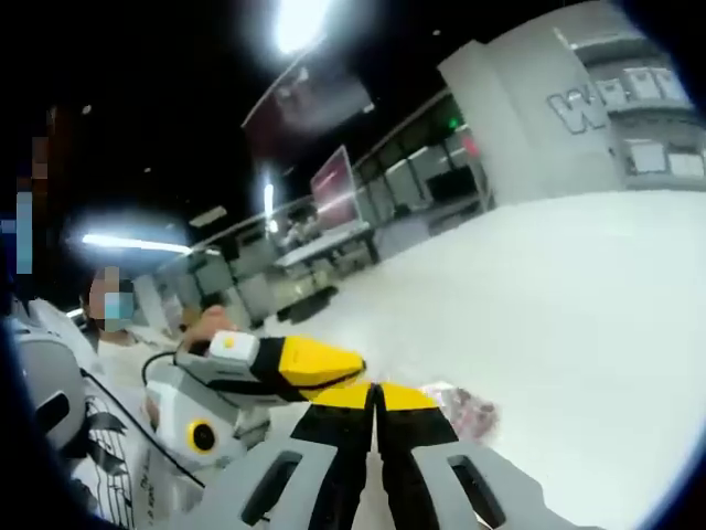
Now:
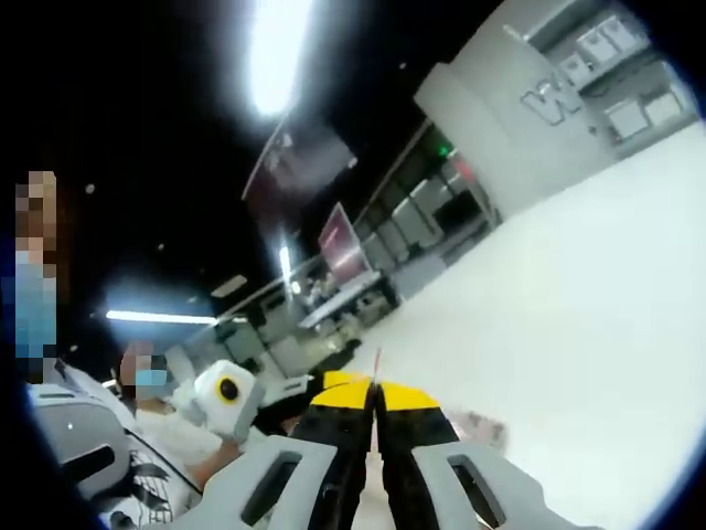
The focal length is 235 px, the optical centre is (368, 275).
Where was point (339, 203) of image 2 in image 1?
[343, 146]
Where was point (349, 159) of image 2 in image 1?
[365, 104]
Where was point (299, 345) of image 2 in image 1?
[267, 283]
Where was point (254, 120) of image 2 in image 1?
[268, 56]
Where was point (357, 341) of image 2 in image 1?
[333, 290]
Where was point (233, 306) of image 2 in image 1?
[209, 237]
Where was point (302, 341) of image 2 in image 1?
[271, 280]
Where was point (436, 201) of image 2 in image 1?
[433, 169]
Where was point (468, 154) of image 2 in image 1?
[478, 132]
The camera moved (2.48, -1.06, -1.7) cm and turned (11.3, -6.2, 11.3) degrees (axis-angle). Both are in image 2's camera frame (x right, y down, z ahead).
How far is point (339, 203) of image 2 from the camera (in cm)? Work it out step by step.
Same point in image 1: (343, 146)
Lens distortion: too large to triangulate
Depth by eye ~ 68.9 cm
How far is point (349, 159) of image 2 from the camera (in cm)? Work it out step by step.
Same point in image 1: (365, 104)
Lens distortion: too large to triangulate
Depth by eye ~ 59.2 cm
